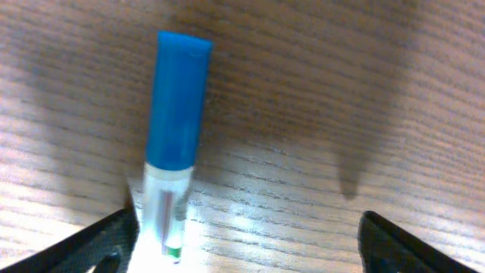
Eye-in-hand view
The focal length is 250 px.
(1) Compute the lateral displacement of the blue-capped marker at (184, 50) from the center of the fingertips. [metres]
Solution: left: 0.015 metres
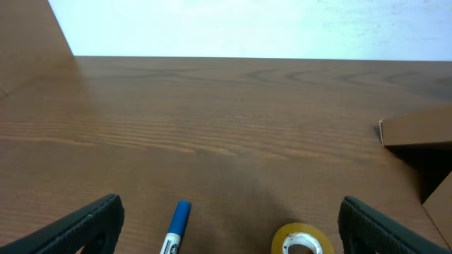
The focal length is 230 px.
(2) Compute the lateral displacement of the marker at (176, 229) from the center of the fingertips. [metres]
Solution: left: 0.051 metres
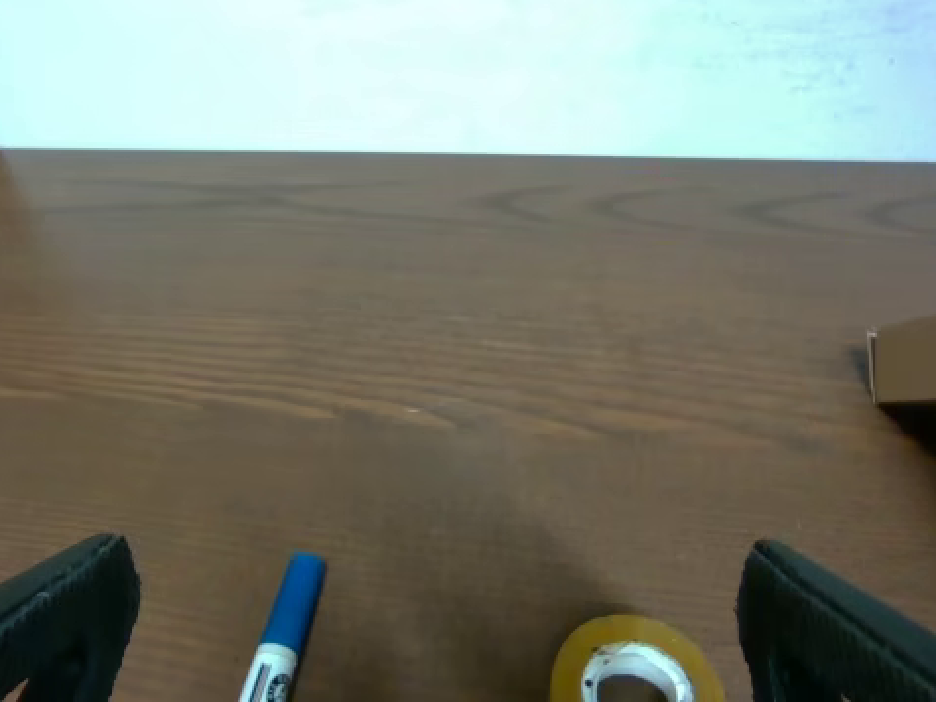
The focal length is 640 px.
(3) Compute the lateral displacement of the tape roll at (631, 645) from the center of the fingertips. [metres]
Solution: right: 0.070 metres
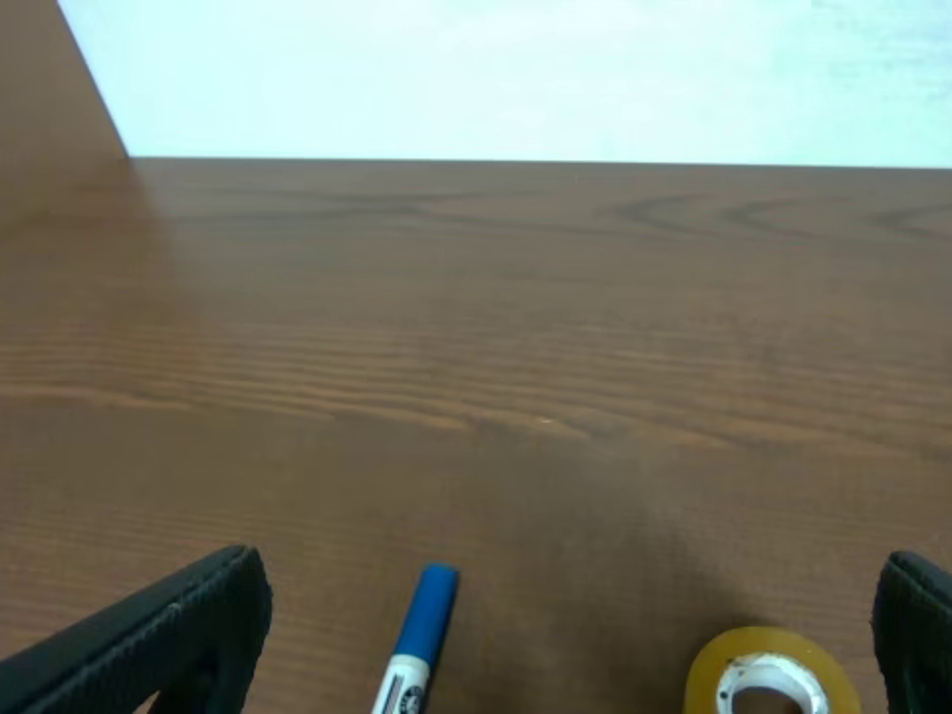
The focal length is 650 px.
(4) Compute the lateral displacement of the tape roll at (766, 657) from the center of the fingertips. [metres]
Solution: right: 0.070 metres
